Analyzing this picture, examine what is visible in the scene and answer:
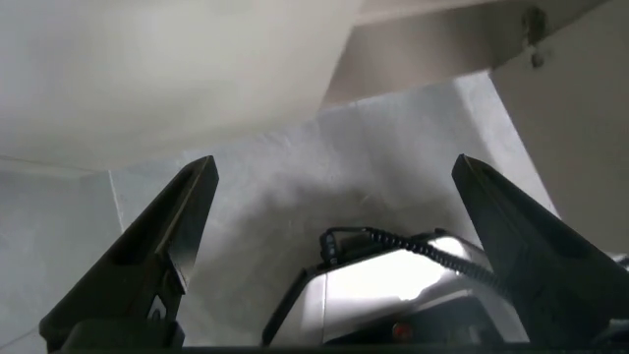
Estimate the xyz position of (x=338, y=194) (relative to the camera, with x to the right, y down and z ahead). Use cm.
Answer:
(6.0, 2.9, 73.1)

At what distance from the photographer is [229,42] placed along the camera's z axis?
0.270 m

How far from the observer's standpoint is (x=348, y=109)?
0.747 metres

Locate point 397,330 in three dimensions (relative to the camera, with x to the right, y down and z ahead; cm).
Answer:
(12.9, 22.5, 48.3)

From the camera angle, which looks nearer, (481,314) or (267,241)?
(481,314)

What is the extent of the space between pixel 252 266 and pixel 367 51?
1.663 feet

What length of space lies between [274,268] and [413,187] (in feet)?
1.209

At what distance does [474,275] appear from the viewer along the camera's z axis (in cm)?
48.9

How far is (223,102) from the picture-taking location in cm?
40.6

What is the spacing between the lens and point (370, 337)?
1.574 ft

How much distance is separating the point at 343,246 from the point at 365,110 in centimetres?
36.4

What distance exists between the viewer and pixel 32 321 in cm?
40.7

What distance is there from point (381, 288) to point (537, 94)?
0.457 m

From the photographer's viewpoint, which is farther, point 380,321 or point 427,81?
point 427,81

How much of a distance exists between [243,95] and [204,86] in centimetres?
6.6

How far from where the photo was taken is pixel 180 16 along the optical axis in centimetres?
21.8

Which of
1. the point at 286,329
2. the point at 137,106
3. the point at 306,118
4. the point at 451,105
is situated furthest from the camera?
the point at 451,105

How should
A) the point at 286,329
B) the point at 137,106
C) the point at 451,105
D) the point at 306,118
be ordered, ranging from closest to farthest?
the point at 137,106 → the point at 286,329 → the point at 306,118 → the point at 451,105

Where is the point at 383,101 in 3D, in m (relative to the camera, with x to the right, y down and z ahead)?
(0.169, -0.188, 0.758)

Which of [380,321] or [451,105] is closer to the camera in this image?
[380,321]

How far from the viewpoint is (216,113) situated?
0.443 metres

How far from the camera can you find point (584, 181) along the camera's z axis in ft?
1.871

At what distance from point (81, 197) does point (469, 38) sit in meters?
0.799
